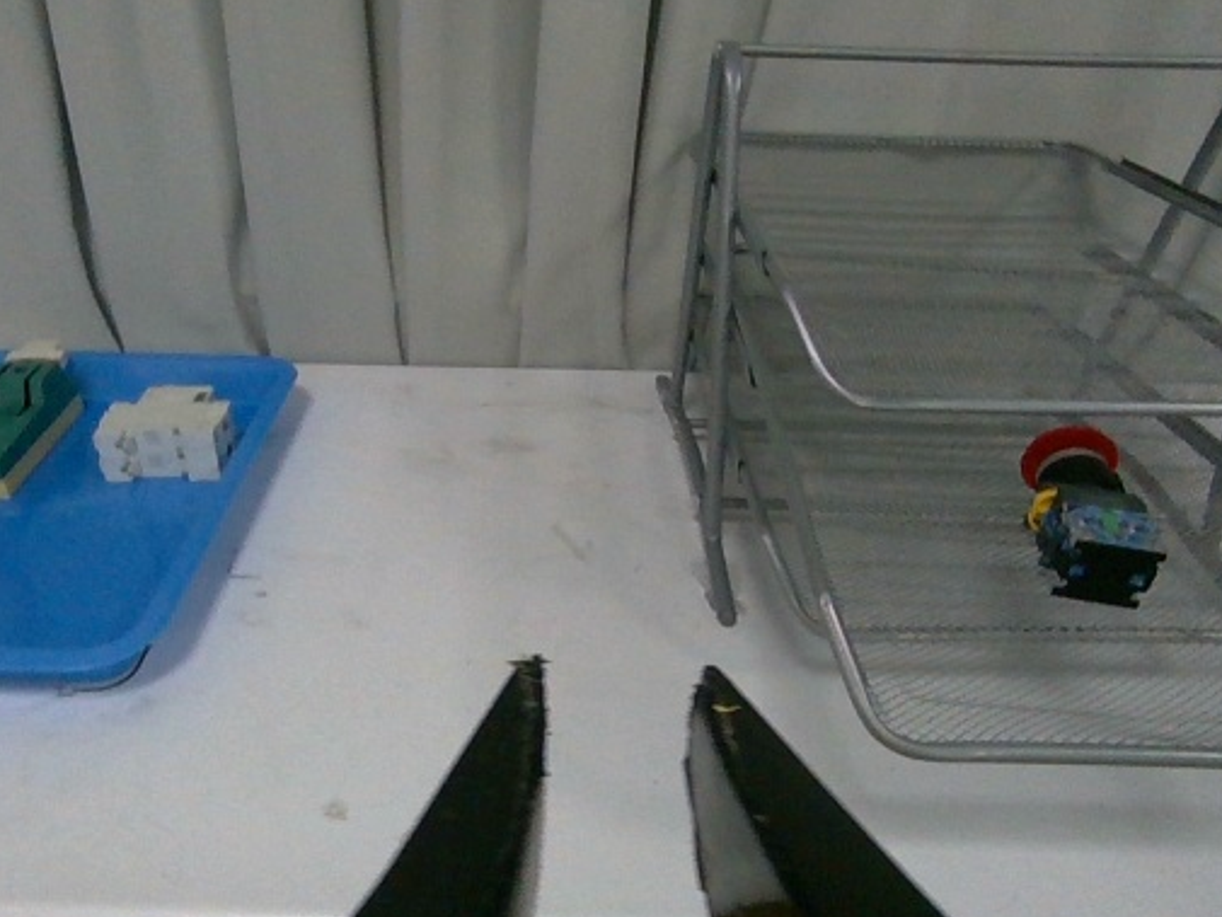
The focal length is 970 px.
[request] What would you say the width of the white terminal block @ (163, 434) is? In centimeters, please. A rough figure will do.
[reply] around 8 cm
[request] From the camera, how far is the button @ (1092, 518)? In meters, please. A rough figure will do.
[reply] around 0.36 m
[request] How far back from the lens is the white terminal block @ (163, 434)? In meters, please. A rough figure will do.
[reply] around 0.59 m
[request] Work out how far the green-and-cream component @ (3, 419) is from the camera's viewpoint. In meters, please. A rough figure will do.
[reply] around 0.62 m
